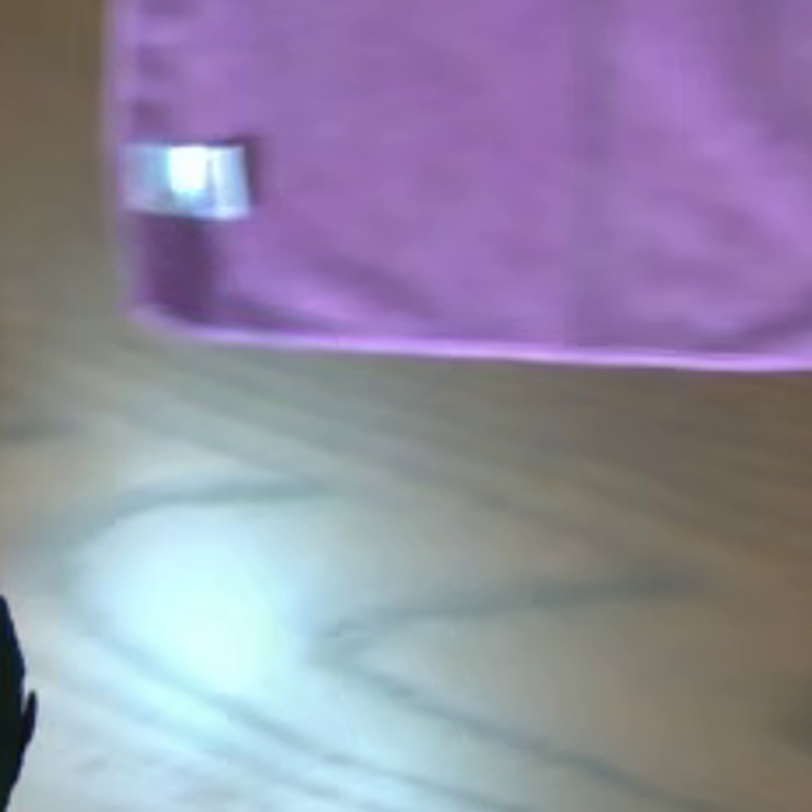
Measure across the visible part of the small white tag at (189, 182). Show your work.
Physical size ≈ 4.0 cm
Endpoints: (124, 182), (250, 182)
Size in the image = 250 - 124 = 126 px
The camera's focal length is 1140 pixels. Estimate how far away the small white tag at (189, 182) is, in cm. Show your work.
Depth = focal length * physical size / size in the image = 1140 * 4.0 / 126 = 36.2 cm
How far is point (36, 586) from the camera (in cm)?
35.1
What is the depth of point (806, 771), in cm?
32.7
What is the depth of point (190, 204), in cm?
34.2
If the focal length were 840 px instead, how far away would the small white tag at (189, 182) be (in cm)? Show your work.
Depth = focal length * physical size / size in the image = 840 * 4.0 / 126 = 26.7 cm
